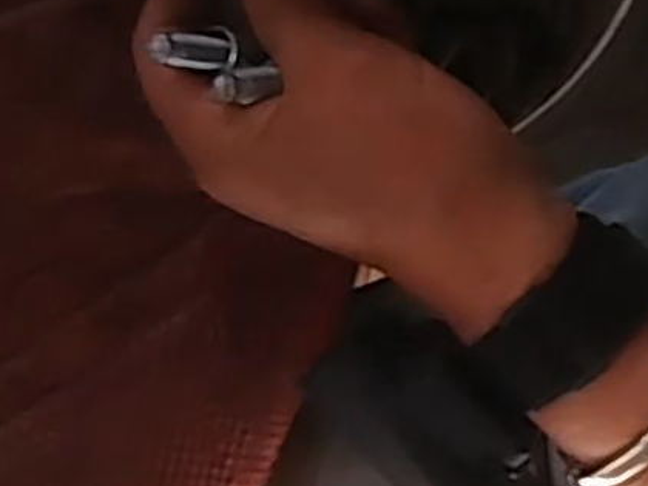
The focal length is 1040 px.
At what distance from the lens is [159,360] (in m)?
0.31

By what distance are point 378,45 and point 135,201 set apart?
0.09 m

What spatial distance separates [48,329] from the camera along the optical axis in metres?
0.30

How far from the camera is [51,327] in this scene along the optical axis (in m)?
0.30

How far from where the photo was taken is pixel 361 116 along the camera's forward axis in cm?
25.1

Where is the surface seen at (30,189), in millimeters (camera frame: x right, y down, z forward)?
(-81, -15, 295)

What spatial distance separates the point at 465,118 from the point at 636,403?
0.08 metres

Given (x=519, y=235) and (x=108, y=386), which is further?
(x=108, y=386)

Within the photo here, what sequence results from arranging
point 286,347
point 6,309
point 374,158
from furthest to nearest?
point 286,347, point 6,309, point 374,158

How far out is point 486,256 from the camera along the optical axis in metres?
0.25

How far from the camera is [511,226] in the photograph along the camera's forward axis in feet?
0.82

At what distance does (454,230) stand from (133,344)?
0.356 feet

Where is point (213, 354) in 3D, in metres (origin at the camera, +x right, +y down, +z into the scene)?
(-0.032, 0.032, 0.316)

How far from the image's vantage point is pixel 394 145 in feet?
0.82

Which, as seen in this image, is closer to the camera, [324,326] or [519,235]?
[519,235]

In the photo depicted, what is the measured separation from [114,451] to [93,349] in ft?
0.09

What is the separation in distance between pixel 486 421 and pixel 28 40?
16.2cm

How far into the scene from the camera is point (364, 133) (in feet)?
0.82

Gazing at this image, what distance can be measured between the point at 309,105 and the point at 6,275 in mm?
102

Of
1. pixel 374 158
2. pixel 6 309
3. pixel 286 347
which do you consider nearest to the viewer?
pixel 374 158

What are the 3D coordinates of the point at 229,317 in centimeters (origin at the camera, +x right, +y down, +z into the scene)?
(-2.8, 2.2, 32.1)

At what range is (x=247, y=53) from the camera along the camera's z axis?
271 millimetres
